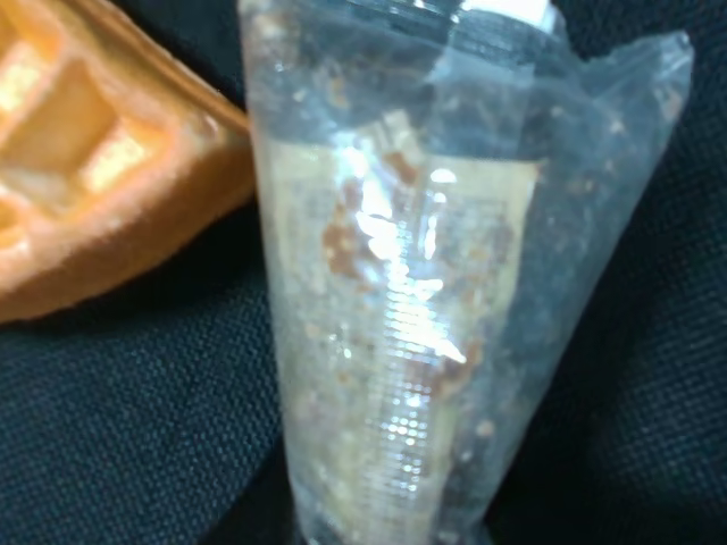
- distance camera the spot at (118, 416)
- 145 millimetres
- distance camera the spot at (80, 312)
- 144 millimetres
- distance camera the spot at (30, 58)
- 117 millimetres
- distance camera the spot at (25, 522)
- 147 millimetres
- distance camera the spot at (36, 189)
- 108 millimetres
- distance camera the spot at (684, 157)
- 126 millimetres
